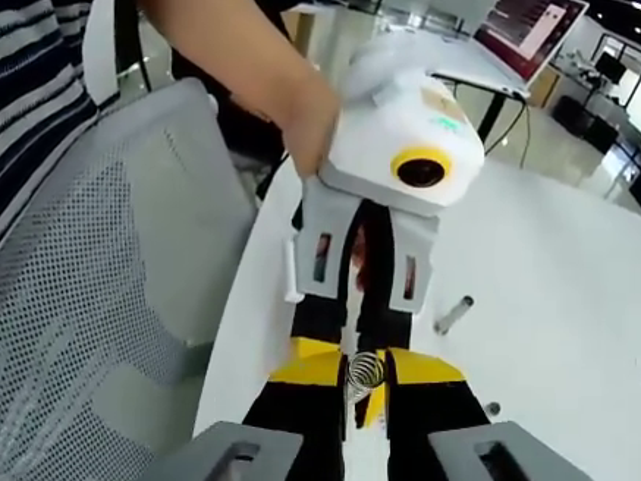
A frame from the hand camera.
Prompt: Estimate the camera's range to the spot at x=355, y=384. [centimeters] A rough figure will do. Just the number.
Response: 12

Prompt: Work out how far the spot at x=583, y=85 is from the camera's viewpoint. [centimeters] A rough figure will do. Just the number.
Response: 310

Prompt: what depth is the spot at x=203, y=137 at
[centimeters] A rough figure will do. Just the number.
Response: 26

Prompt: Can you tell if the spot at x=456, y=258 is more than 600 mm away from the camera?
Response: No.

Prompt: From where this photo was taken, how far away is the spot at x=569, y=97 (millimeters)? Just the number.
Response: 3311

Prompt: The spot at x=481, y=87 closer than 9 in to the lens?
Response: No.

